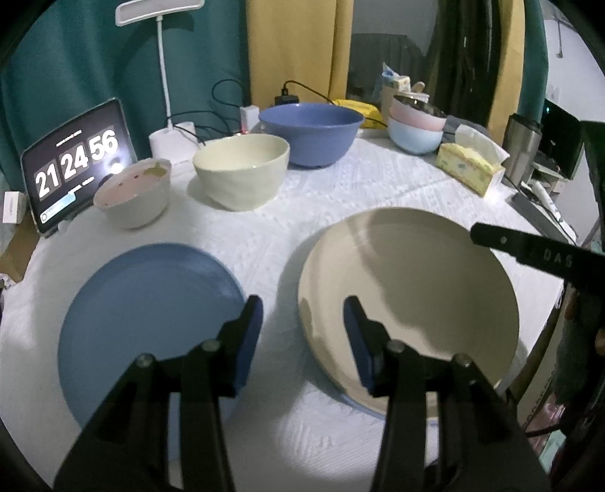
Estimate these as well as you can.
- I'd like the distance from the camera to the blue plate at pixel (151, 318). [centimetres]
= 16.4
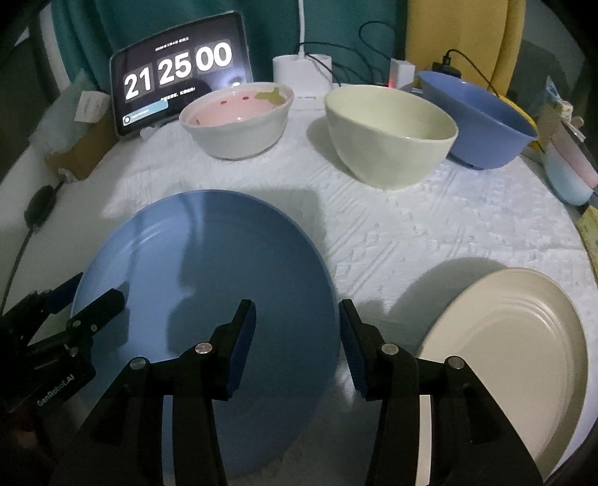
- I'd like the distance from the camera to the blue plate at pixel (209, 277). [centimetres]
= 14.8
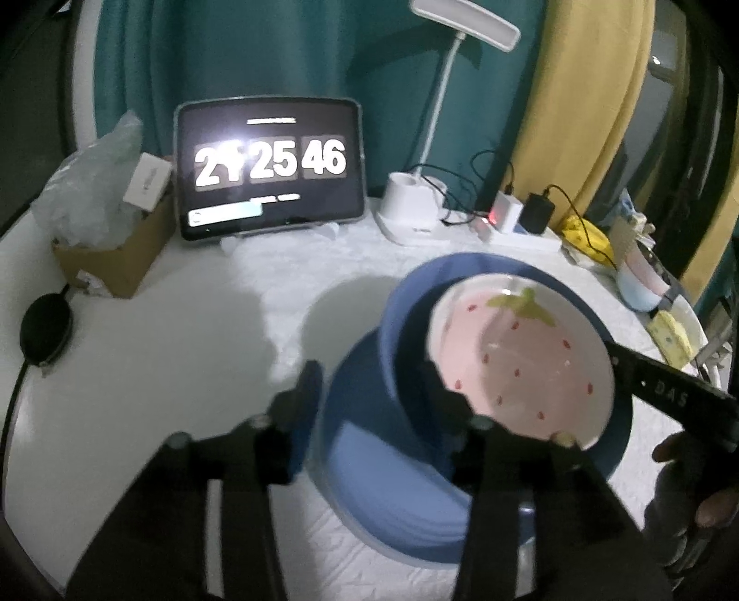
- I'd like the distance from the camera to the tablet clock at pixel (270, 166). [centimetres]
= 30.3
